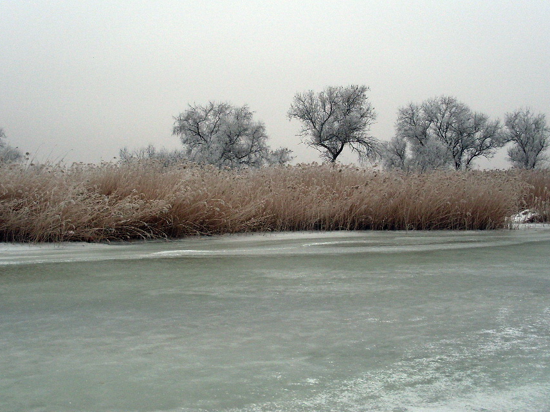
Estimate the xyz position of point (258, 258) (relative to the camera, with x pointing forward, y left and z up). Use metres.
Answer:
(5.31, 0.17, -0.55)

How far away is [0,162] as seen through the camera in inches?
328

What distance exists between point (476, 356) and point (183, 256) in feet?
12.3

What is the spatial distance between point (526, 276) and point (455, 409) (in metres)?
3.03

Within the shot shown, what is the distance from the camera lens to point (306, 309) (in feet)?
9.84

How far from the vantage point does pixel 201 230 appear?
27.7 feet

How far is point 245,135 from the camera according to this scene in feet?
155

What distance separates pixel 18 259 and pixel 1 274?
3.32 ft

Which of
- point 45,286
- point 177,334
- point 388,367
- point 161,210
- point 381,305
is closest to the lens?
point 388,367

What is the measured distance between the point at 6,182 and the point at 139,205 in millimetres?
1840

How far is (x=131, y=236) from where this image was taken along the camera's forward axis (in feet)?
25.4

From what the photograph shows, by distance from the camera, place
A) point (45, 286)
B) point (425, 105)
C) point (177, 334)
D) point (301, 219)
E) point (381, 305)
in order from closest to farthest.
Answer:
point (177, 334) < point (381, 305) < point (45, 286) < point (301, 219) < point (425, 105)

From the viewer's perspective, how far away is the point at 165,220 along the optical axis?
8052 mm

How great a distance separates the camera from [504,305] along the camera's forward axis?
10.2 feet

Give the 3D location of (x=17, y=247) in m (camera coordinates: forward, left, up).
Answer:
(6.46, 3.26, -0.52)

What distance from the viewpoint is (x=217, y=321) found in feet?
8.83

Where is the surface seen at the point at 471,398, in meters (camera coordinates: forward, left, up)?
(1.72, -0.66, -0.64)

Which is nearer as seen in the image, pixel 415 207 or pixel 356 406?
pixel 356 406

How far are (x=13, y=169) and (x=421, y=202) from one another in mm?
7444

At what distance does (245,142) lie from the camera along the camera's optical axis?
46907mm

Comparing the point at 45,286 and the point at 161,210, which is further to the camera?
the point at 161,210

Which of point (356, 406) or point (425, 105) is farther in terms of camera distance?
point (425, 105)

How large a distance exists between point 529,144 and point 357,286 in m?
58.7
